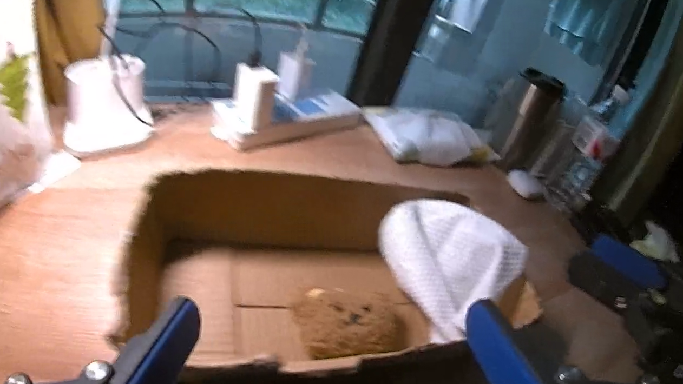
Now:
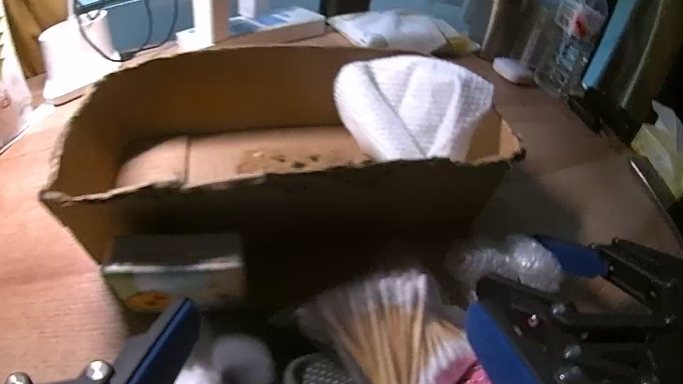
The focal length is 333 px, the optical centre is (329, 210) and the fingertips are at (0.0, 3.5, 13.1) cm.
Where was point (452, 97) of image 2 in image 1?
[492, 261]
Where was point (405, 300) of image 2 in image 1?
out of view
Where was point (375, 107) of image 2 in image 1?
[420, 256]
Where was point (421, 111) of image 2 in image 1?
[459, 263]
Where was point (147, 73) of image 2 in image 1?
[200, 182]
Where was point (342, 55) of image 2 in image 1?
[392, 193]
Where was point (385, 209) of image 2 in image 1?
[423, 362]
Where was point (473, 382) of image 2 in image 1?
out of view
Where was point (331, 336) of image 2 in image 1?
out of view
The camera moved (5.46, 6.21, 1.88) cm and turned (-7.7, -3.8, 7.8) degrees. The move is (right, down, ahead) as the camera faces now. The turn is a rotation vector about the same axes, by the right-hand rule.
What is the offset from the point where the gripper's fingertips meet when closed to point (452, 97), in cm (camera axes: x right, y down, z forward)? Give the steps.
Same point in image 1: (492, 261)
Lens distortion: too large to triangulate
Depth by eye ≈ 18.9 cm
Right of the camera ≈ 7.7 cm
Down from the camera ≈ -7.1 cm
Offset = (right, down, depth) - fingertips = (7.7, -7.1, 18.9) - (0.0, 3.5, 13.1) = (7.7, -10.6, 5.8) cm
Would closing now pinch that exact spot? no
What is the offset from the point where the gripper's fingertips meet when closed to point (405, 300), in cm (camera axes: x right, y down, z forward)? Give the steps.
Same point in image 1: out of view, so can't triangulate
Depth by eye ≈ 14.4 cm
Right of the camera ≈ 3.4 cm
Down from the camera ≈ 4.1 cm
Offset = (right, down, depth) - fingertips = (3.4, 4.1, 14.4) - (0.0, 3.5, 13.1) = (3.4, 0.6, 1.3) cm
Would closing now pinch that exact spot? maybe
